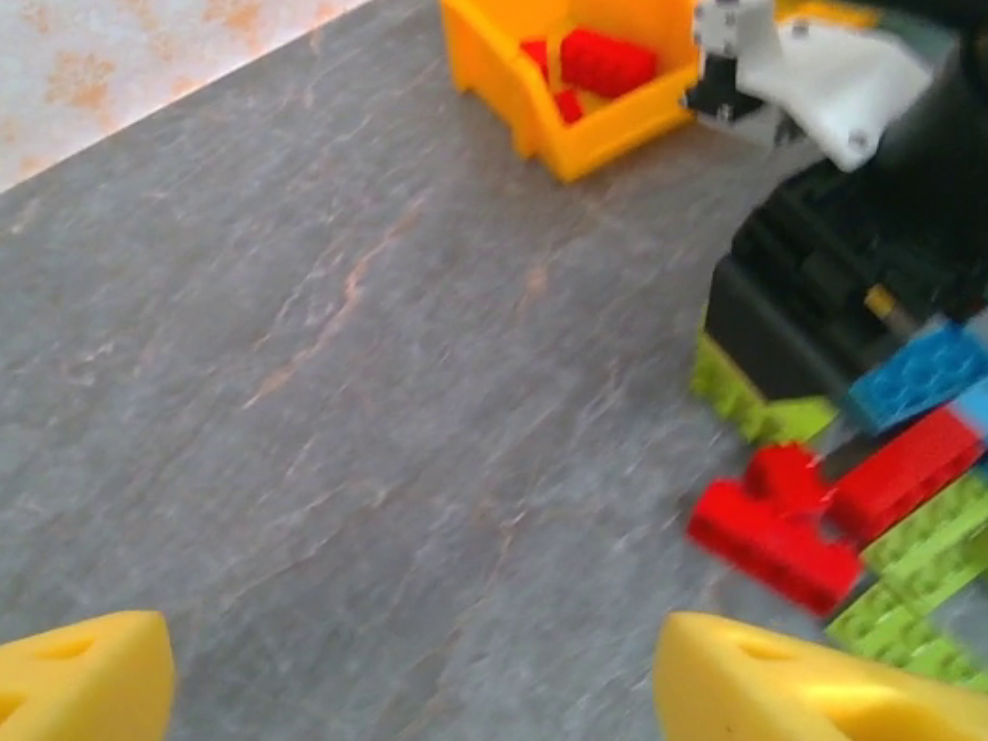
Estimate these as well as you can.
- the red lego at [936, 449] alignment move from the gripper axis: Right 8.7 inches, down 3.6 inches
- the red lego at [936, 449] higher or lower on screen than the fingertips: Higher
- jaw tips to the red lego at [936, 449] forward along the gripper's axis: 7.8 inches
